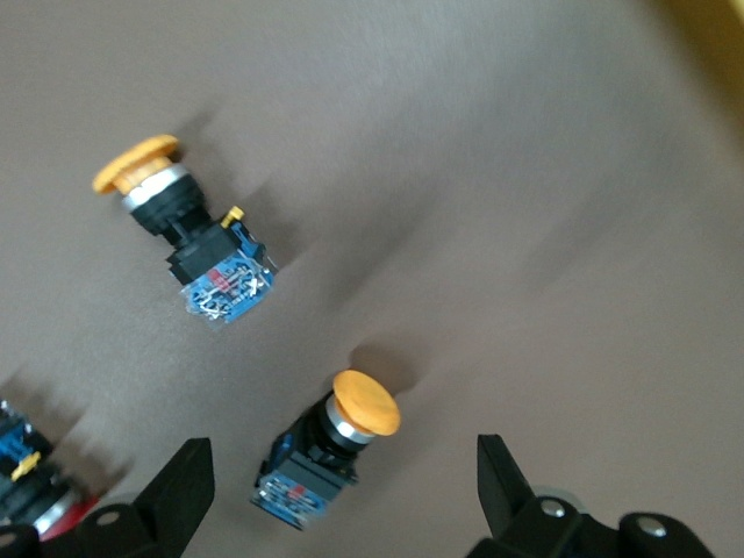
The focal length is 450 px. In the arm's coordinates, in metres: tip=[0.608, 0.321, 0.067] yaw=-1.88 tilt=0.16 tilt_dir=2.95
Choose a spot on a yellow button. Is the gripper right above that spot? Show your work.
Yellow button: pixel (365, 401)
Where the gripper would land: (348, 381)
Gap right in the picture ~ 0.008 m
Gap up in the picture ~ -0.009 m
Picture right, in the arm's axes = (cos(yaw), sin(yaw)) = (cos(-1.88), sin(-1.88)) = (-0.304, -0.953)
Picture up, in the arm's axes = (-sin(yaw), cos(yaw)) = (0.953, -0.304)
Move = gap right * picture right + gap up * picture up = 0.008 * (-0.304, -0.953) + (-0.009) * (0.953, -0.304) = (-0.011, -0.005) m
Target = tip + move = (0.608, 0.321) + (-0.011, -0.005) = (0.597, 0.316) m
Distance to move = sqrt((-0.011)**2 + (-0.005)**2) = 0.012 m
Lined up (within 0.02 m)? 0.012 < 0.02, so yes
